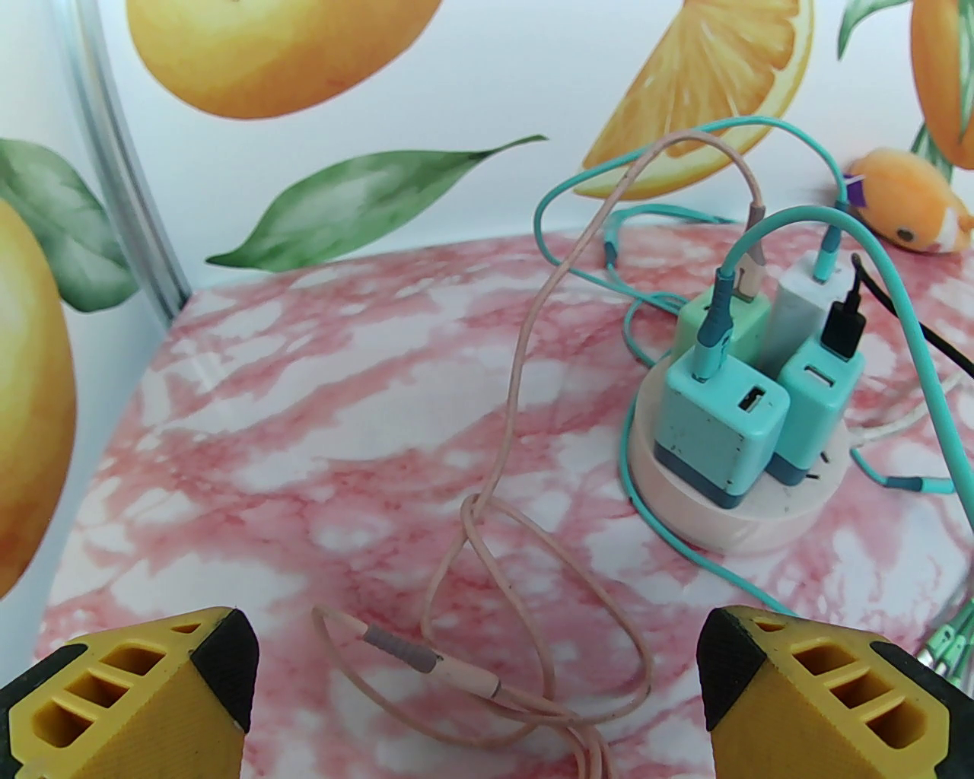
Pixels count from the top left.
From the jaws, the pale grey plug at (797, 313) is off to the right as seen in the photo.
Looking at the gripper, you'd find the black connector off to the right in this shot.
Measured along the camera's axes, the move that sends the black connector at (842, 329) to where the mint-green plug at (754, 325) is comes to 0.024 meters left, 0.003 meters up and 0.027 meters forward.
